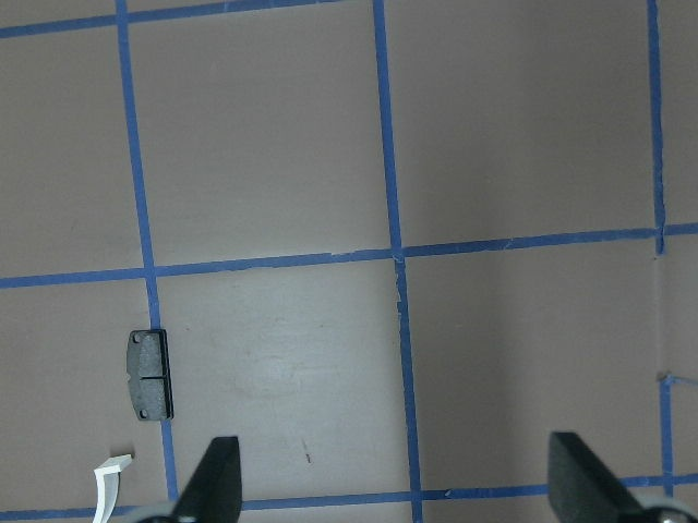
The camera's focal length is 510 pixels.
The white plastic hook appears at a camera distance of 49 cm.
